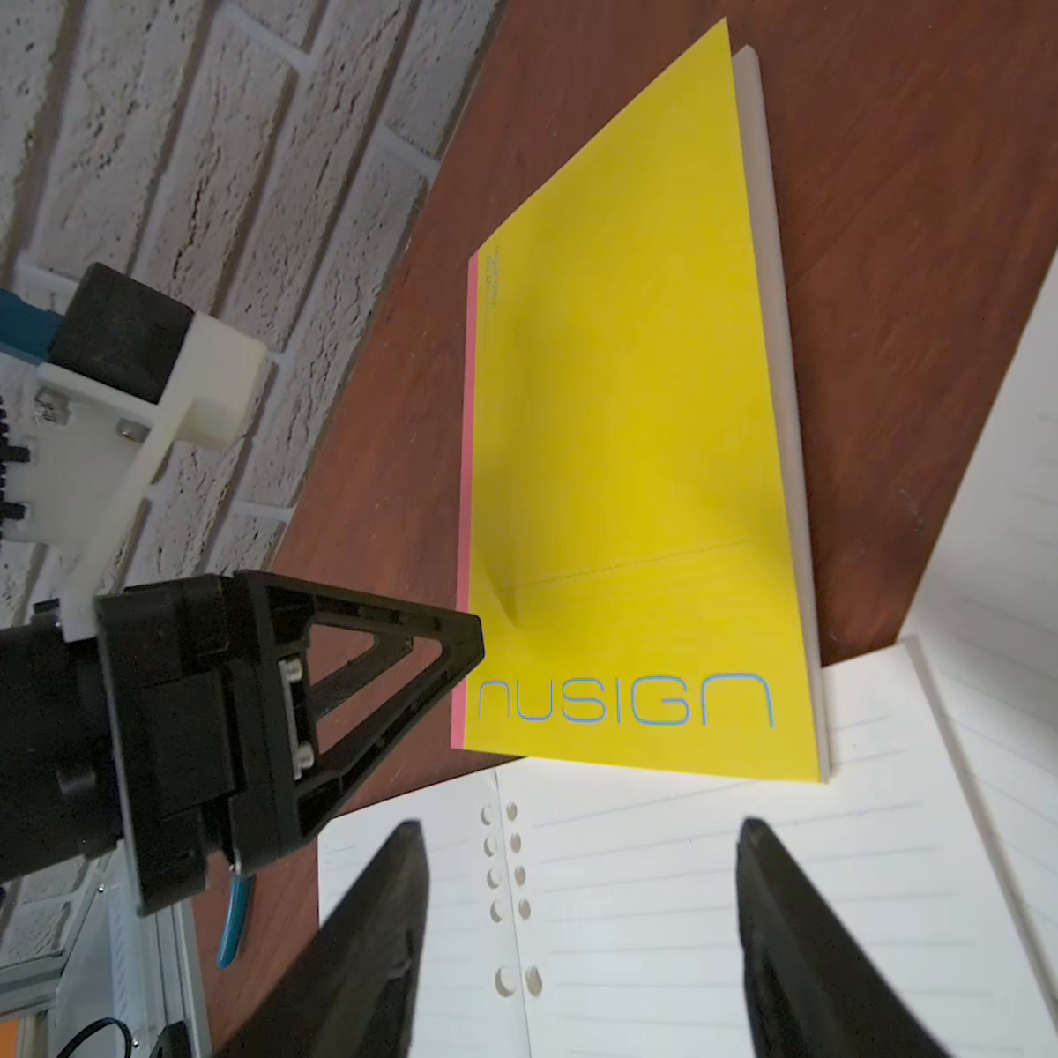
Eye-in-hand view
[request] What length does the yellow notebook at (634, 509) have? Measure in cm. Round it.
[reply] approx. 23 centimeters
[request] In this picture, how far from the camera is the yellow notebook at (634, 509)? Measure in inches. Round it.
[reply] approx. 8 inches
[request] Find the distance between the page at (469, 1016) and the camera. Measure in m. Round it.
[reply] approx. 0.21 meters
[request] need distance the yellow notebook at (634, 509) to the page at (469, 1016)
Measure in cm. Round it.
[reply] approx. 18 centimeters
